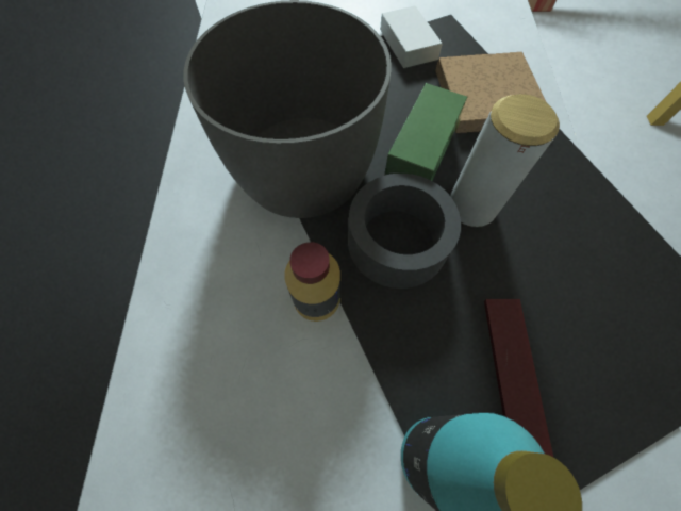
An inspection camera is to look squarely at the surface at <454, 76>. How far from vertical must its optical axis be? 0 degrees
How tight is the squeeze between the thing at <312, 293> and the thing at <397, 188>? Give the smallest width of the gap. 3 cm
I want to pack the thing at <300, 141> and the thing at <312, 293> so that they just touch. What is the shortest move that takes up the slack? 6 cm
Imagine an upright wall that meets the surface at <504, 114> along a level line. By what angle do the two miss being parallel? 89 degrees
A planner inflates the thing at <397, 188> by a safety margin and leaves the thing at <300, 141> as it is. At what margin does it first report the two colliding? 1 cm
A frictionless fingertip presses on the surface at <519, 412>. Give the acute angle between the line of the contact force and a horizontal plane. 90 degrees
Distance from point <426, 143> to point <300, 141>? 16 cm
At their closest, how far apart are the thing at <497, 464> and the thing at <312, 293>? 12 cm
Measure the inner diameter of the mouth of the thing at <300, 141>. 17 cm
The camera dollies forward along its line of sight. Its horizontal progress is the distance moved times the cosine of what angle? 65 degrees
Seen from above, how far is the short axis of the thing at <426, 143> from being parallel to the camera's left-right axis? 25 degrees
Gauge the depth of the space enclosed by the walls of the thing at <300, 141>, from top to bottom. 13 cm
